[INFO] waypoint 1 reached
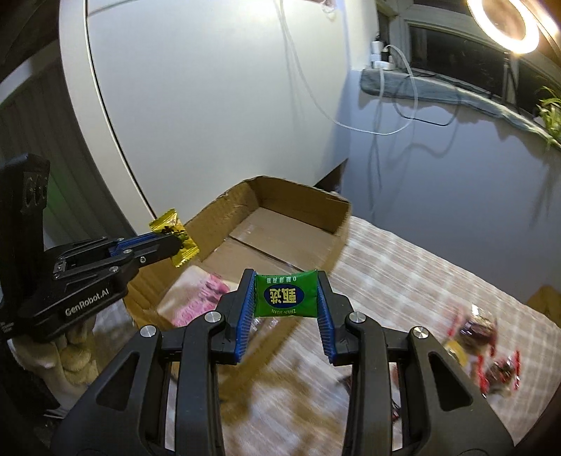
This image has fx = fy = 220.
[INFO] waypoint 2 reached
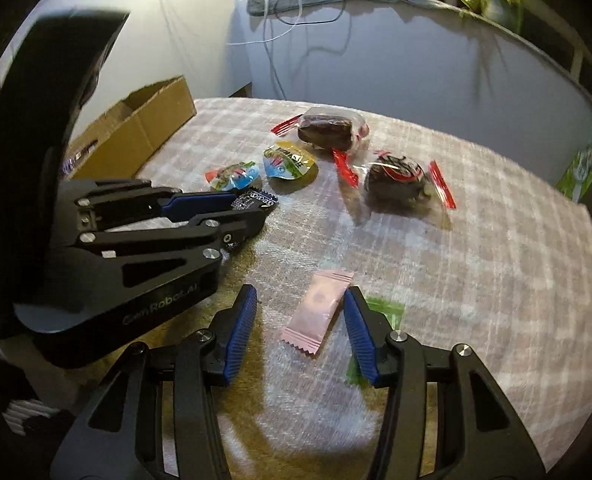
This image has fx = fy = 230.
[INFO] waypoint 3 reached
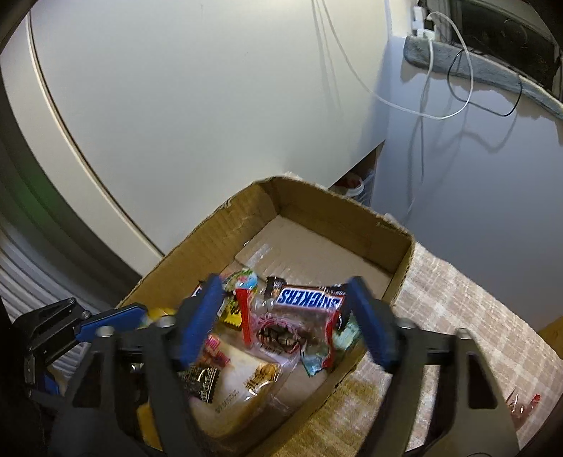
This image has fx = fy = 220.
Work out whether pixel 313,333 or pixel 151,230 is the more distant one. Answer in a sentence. Of pixel 313,333 and pixel 151,230, the one with the larger depth is pixel 151,230.
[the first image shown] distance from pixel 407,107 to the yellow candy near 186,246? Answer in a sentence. The straight-line distance between pixel 407,107 and the yellow candy near 186,246 is 62.5 cm.
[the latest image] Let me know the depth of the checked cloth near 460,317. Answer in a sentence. The z-distance from the camera to the checked cloth near 460,317 is 14.8 cm.
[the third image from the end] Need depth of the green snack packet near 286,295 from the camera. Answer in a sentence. From where the picture was taken, the green snack packet near 286,295 is about 10.8 cm away.
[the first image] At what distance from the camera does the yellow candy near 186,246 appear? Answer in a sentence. The estimated depth of the yellow candy near 186,246 from the camera is 17.8 cm.
